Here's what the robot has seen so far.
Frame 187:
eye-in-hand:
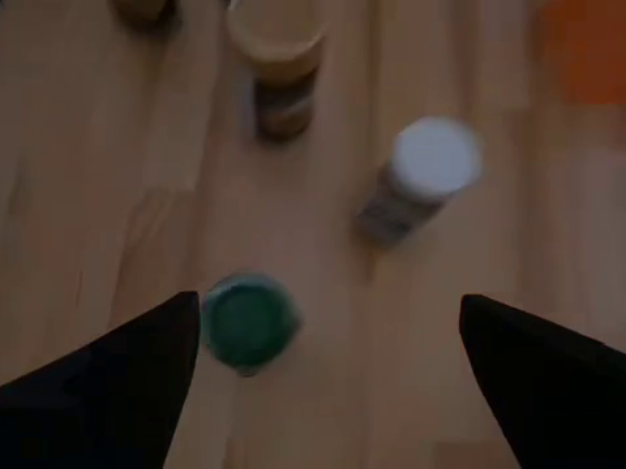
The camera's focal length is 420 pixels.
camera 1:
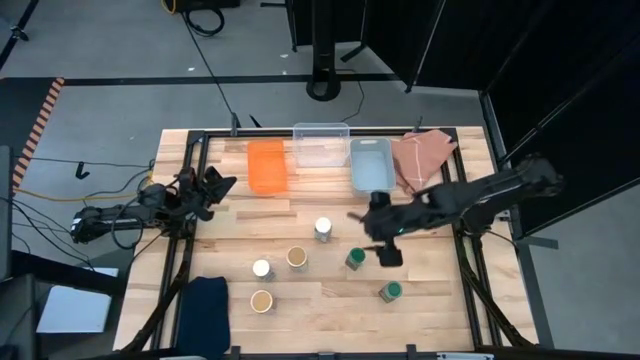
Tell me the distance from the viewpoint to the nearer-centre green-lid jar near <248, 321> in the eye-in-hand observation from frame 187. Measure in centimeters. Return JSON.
{"estimate_cm": 19.4}

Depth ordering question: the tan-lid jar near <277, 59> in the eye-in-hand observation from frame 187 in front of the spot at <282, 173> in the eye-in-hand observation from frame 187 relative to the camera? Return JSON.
{"estimate": true}

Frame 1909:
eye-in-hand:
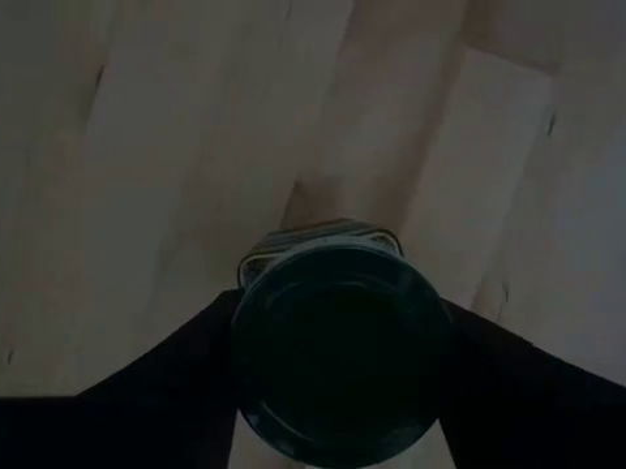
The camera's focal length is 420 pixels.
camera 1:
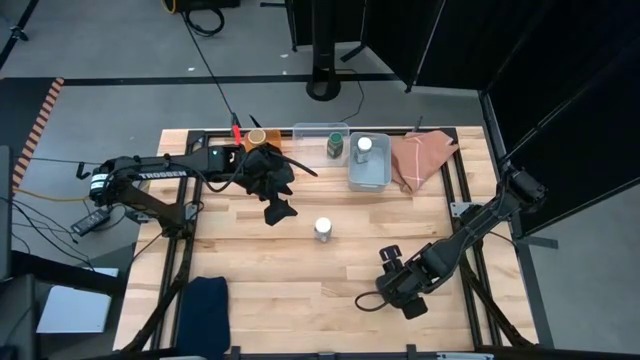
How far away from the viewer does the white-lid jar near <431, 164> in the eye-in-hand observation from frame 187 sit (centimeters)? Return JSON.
{"estimate_cm": 22.9}

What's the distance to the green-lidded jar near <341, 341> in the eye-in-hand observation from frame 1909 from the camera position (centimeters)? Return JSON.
{"estimate_cm": 8.1}

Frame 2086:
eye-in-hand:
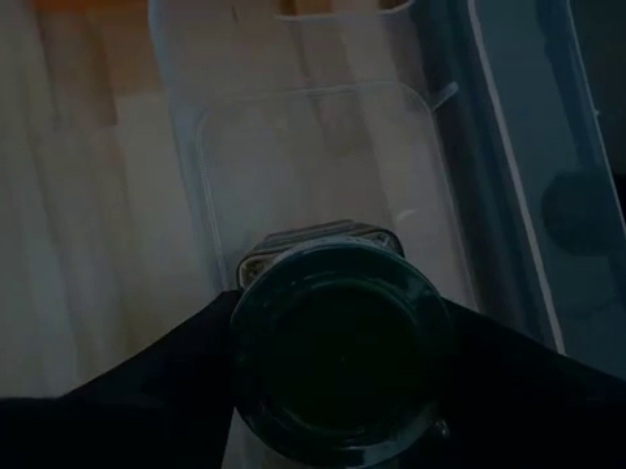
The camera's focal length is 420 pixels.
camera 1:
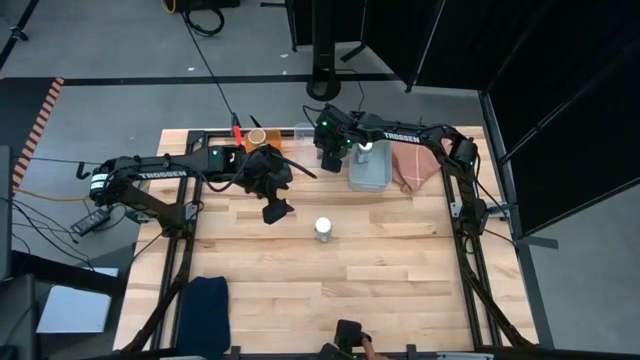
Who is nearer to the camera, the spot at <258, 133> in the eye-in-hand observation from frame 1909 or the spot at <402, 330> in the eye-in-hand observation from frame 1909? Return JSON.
{"estimate": "spot at <402, 330> in the eye-in-hand observation from frame 1909"}

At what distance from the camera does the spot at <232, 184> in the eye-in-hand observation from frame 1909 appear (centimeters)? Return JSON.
{"estimate_cm": 18.2}

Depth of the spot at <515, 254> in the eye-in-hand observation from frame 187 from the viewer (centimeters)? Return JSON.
{"estimate_cm": 33.4}

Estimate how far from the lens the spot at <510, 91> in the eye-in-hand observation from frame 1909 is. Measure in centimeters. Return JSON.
{"estimate_cm": 18.6}

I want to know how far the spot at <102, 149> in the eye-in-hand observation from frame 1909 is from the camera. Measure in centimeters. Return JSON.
{"estimate_cm": 17.8}

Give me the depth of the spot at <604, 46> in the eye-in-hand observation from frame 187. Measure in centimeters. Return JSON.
{"estimate_cm": 39.4}

